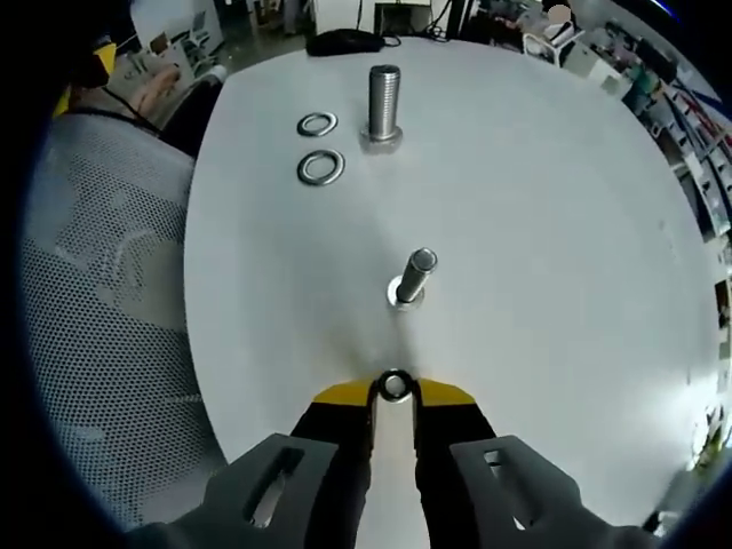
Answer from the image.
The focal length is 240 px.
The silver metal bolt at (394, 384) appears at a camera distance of 5 in.
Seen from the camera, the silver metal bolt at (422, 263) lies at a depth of 3 in.
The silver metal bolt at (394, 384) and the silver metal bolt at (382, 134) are 6 in apart.
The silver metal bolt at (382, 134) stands 3 in high.
